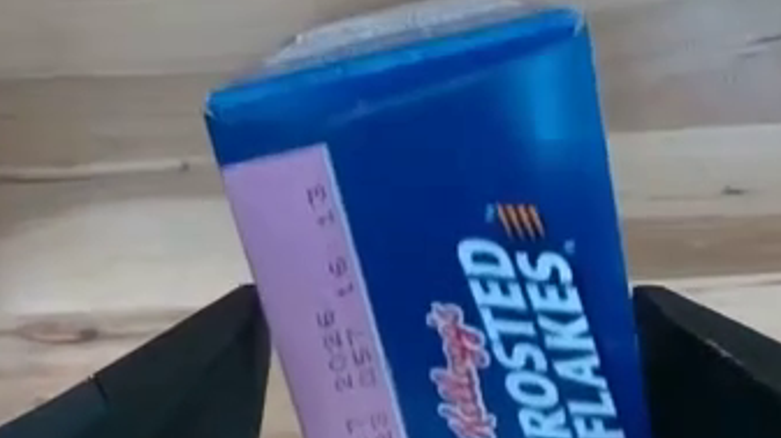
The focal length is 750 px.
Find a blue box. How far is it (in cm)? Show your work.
Position in the image: (411, 147)
Opposite edges: (270, 325), (623, 257)
Size in the image = √((623 - 270)² + (325 - 257)²) = 359 px
True size ≈ 4.2 cm
Depth = focal length · true size / size in the image = 750 · 4.2 / 359 = 8.8 cm
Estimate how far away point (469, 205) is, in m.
0.085
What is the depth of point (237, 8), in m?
0.197
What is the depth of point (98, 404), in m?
0.068
